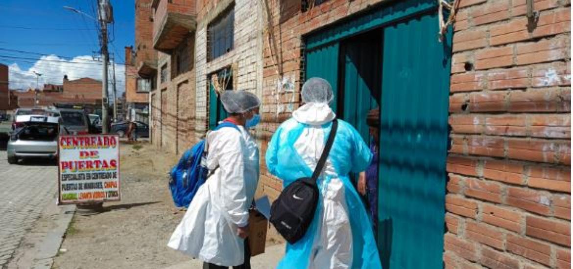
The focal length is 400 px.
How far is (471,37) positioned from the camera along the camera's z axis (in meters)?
2.69

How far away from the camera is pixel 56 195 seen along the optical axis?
8.48 m

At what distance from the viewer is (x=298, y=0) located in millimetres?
5426

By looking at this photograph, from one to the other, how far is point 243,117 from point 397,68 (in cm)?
148

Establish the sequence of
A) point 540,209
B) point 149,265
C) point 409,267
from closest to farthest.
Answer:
point 540,209 → point 409,267 → point 149,265

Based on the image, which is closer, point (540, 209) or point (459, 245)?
point (540, 209)

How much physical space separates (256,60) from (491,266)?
4.92m

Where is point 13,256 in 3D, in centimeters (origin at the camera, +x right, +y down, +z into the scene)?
(-323, 144, 470)

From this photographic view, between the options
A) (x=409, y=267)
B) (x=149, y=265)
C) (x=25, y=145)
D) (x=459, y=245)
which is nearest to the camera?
(x=459, y=245)

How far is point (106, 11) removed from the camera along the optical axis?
23594 mm

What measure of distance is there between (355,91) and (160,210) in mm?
4297

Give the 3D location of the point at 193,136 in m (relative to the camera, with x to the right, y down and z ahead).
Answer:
(-2.66, 0.06, 11.34)

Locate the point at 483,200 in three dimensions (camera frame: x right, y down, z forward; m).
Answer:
(1.29, 0.43, 2.59)

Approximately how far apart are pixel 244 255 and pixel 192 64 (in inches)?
378

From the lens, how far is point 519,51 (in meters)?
2.36

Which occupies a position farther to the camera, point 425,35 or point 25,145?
point 25,145

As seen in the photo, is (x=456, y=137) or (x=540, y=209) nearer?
(x=540, y=209)

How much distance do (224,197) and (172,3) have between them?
945cm

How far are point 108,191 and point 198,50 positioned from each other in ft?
17.5

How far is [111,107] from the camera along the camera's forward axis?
51.0 meters

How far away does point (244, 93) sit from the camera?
3117 mm

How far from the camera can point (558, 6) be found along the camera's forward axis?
2.15m

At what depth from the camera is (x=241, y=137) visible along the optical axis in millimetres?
2861
